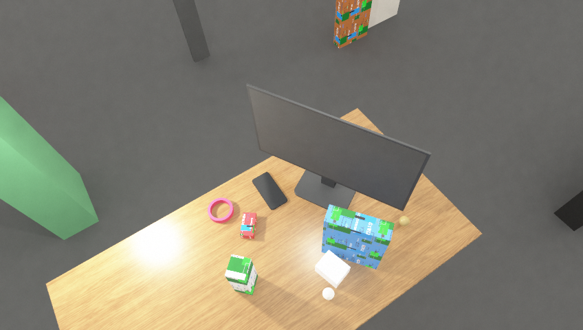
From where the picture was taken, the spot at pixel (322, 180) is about 1.48 m away.
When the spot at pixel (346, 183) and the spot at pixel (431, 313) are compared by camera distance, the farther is the spot at pixel (431, 313).
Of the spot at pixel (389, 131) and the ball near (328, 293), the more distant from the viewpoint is the spot at pixel (389, 131).
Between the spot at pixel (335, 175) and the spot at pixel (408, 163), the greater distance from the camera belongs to the spot at pixel (335, 175).
